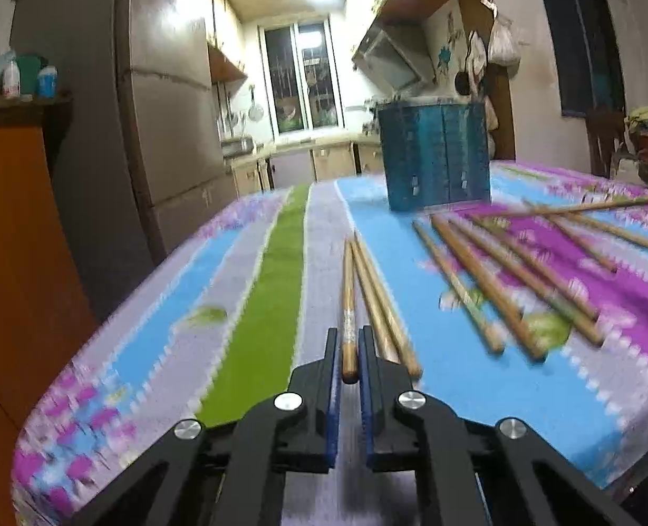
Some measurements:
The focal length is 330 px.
<question>ok so the surface at [192, 288] and the surface at [371, 156], which one is further away from the camera in this shot</question>
<answer>It's the surface at [371, 156].</answer>
<question>Is it the surface at [329, 228] or the surface at [397, 311] that's closer to the camera?</question>
<answer>The surface at [397, 311].</answer>
<question>For this image, determine the depth of the surface at [177, 8].</question>
<answer>Estimated at 71.9 centimeters.</answer>
<question>In this image, which is closer: the surface at [410, 358] or the surface at [196, 136]?</question>
<answer>Going with the surface at [410, 358].</answer>
<question>Next, the distance between the surface at [410, 358] and the surface at [196, 136].</question>
<answer>Estimated: 102.2 centimeters.</answer>
